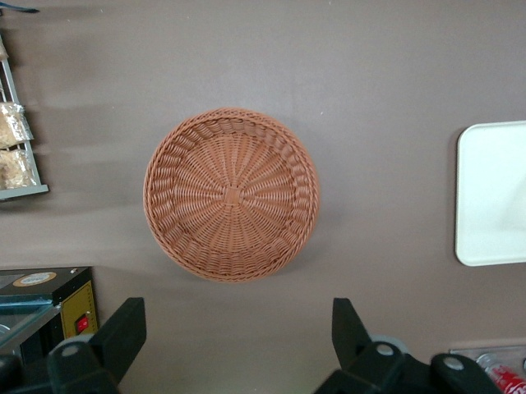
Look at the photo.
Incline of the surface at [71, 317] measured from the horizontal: 88 deg
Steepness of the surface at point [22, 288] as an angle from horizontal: 89 deg
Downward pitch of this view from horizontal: 82 deg
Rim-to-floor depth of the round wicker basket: 4.4 cm
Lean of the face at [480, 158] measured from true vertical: 90 deg
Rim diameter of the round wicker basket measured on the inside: 27.3 cm
